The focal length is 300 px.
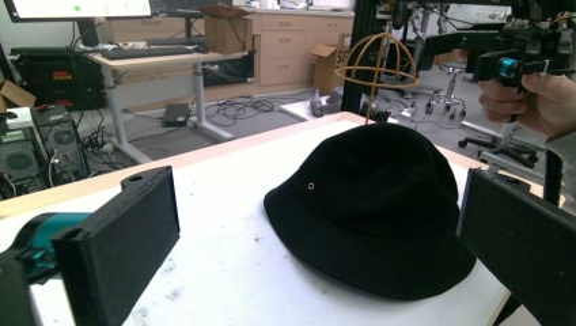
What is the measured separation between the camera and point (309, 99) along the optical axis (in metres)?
3.278

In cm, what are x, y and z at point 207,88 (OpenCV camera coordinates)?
(-81.2, -74.4, 295.1)

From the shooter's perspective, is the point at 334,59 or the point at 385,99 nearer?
the point at 334,59

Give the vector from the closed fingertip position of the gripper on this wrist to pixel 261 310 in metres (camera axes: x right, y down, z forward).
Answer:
(-0.039, 0.155, 0.210)

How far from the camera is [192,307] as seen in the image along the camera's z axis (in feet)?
1.054

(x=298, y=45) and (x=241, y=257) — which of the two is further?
(x=298, y=45)

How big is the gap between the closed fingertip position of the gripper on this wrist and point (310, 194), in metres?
0.321

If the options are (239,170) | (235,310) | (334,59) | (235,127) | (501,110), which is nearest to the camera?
(235,310)

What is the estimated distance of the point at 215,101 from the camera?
3045 mm

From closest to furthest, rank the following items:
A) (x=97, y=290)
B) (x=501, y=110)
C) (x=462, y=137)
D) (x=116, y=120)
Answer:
(x=97, y=290), (x=501, y=110), (x=116, y=120), (x=462, y=137)

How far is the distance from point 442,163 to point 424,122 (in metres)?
2.887

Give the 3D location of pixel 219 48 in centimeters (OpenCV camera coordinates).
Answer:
(-40.3, -67.2, 171.9)

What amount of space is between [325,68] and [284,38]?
559 mm

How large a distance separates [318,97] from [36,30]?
2337 mm

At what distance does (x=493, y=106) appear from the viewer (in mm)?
355

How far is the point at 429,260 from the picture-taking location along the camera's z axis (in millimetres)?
376

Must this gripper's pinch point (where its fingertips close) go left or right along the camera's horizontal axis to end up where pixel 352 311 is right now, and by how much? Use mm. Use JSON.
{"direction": "right", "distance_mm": 62}

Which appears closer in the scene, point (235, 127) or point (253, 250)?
point (253, 250)

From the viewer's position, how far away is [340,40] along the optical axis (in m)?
3.440

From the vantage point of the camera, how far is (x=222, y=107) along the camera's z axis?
286.0 cm

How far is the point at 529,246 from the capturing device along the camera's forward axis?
0.221 feet

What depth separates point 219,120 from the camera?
2574 millimetres

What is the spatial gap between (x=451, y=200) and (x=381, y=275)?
0.131 meters

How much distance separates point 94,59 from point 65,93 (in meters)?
1.181

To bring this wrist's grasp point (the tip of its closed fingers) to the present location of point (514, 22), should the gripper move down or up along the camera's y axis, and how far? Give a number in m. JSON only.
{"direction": "up", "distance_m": 0.162}

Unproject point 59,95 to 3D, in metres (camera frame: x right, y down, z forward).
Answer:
(-1.804, -0.531, 2.301)

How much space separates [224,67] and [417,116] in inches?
81.73
